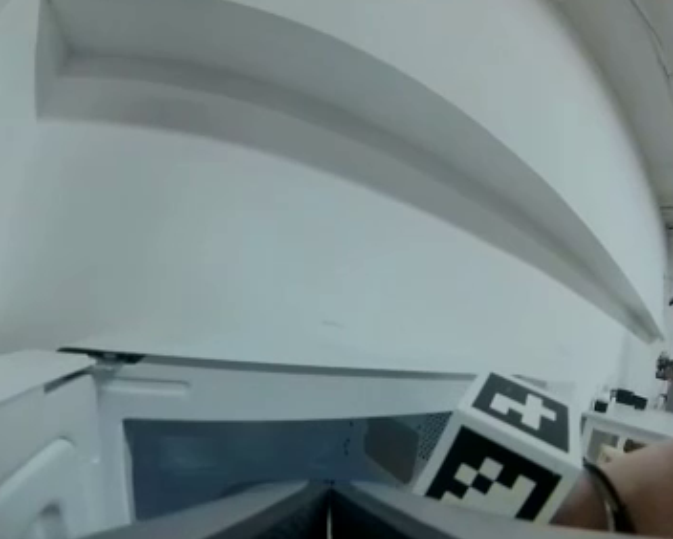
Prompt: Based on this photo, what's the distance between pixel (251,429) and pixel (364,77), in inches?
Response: 24.2 inches

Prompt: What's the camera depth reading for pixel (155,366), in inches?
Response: 4.6 inches

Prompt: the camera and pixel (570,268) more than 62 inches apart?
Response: No

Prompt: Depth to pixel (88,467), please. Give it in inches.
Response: 3.2 inches

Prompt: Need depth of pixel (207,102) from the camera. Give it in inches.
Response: 18.8 inches

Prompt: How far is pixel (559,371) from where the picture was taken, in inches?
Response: 38.3 inches

